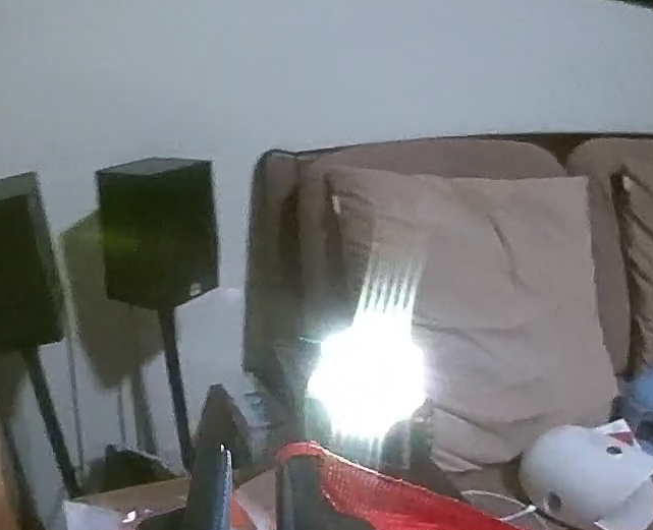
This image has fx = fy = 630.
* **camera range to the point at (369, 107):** 49.2 in
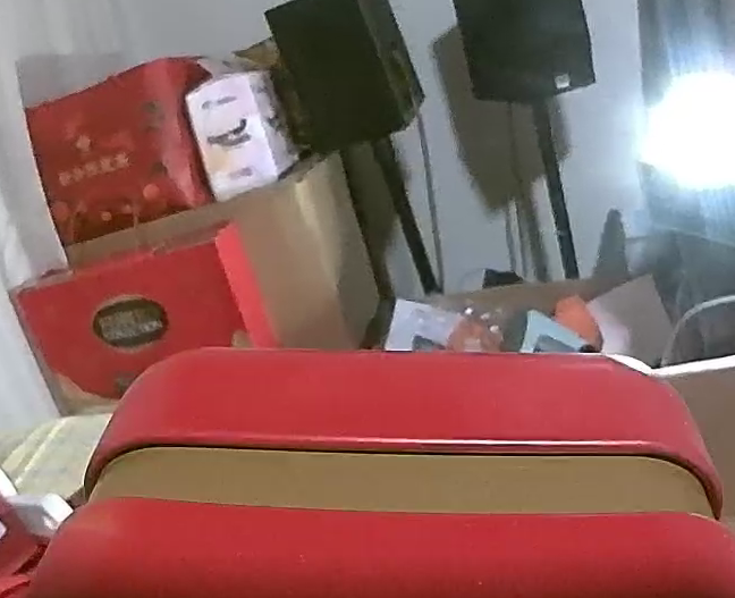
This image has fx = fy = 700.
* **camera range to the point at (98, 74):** 44.9 in
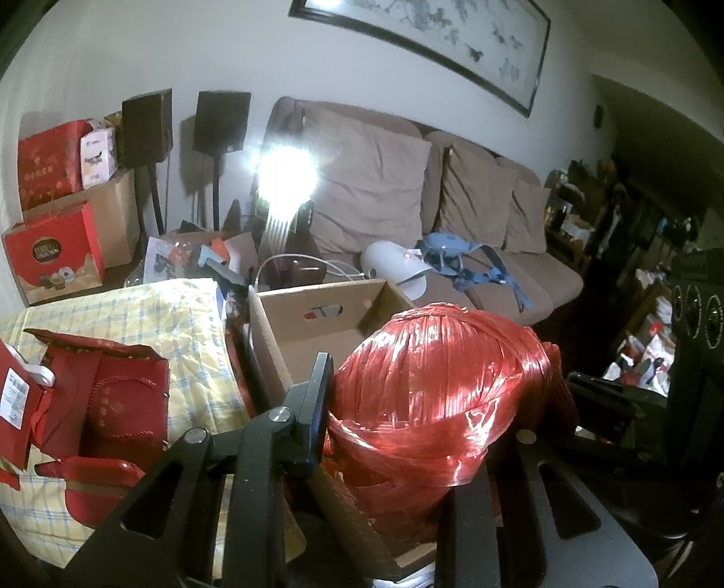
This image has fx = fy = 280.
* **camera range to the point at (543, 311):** 41.5 in
